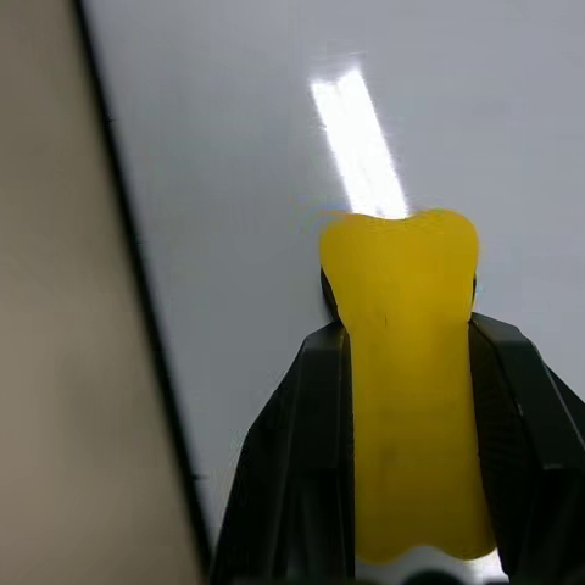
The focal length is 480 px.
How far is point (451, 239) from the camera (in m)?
0.101
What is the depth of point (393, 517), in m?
0.081
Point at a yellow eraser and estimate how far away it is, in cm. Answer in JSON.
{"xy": [399, 304], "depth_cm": 9.4}
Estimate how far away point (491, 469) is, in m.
0.076
